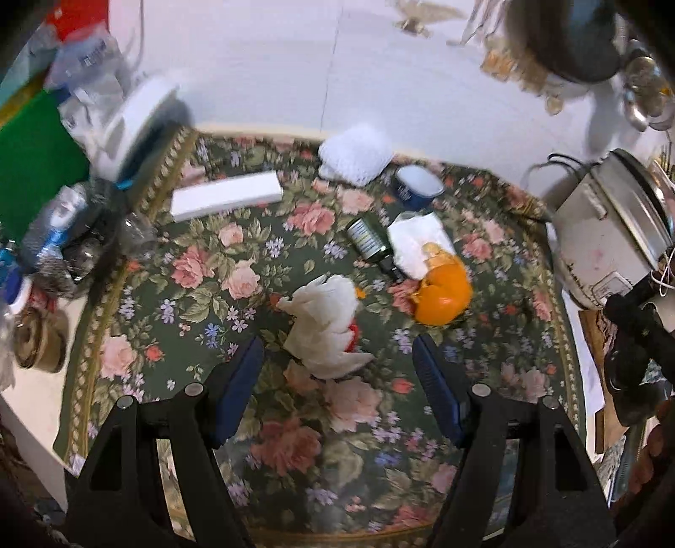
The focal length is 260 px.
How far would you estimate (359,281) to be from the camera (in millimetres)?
292

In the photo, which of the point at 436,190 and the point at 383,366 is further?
the point at 436,190

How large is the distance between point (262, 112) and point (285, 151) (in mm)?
78

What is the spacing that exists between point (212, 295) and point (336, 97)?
318 millimetres

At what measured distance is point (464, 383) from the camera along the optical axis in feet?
0.256

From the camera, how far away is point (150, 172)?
25.6 cm

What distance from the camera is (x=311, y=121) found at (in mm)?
358

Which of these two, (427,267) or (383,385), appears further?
(427,267)

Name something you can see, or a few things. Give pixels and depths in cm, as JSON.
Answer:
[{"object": "white box", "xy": [226, 198], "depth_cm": 30.7}, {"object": "orange peel", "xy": [443, 295], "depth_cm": 25.8}, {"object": "crumpled white tissue", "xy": [327, 327], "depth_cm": 21.3}, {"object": "flat white napkin", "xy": [418, 245], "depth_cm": 28.8}, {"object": "floral cloth", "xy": [211, 295], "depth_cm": 25.2}, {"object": "small dark bottle", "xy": [369, 243], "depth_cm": 27.9}]

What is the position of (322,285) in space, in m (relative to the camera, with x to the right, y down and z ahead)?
(-0.013, 0.012, 0.229)

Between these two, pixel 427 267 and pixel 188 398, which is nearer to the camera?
pixel 188 398

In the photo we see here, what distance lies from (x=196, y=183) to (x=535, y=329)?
21.14 inches

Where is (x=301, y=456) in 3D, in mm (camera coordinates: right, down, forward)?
(-32, 163, 186)

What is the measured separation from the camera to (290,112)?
34.4 cm

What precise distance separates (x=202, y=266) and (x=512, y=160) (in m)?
0.528

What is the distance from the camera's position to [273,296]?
0.867ft

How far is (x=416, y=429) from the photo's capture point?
21.2 centimetres

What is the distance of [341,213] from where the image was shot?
0.344 meters
